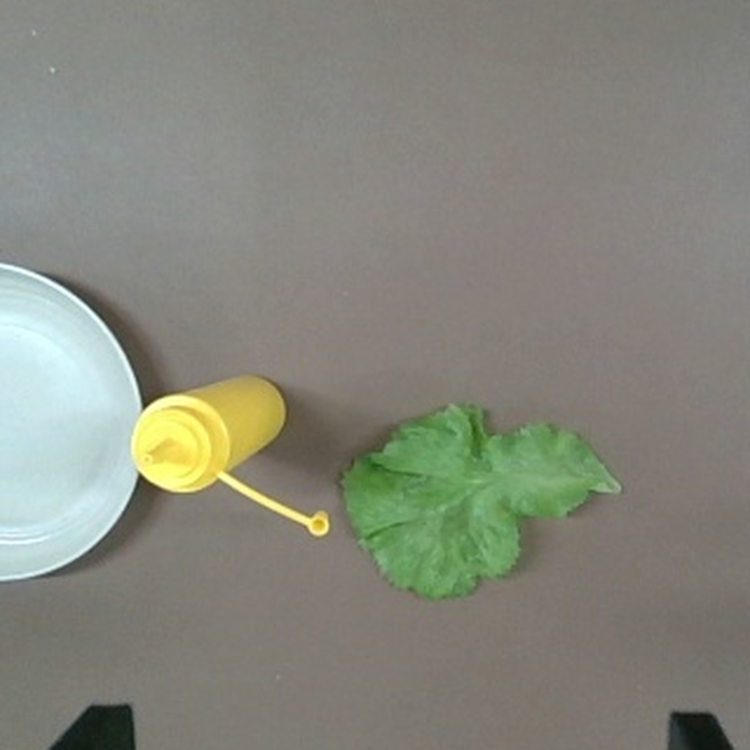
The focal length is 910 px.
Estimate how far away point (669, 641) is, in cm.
58.6
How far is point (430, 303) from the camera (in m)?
0.562
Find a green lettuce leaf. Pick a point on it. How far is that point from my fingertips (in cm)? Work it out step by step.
Where the fingertips would meet: pixel (410, 732), depth ≈ 16.4 cm
Green lettuce leaf: pixel (467, 498), depth ≈ 56.3 cm
Forward = object depth − fingertip depth = 56.3 − 16.4 = 39.9 cm
Right of the fingertips ≈ 0.9 cm
Down from the fingertips ≈ 0.0 cm
Distance = √(forward² + right² + down²) = √(39.9² + 0.9² + 0.0²) = 39.9 cm
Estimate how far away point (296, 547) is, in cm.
58.4
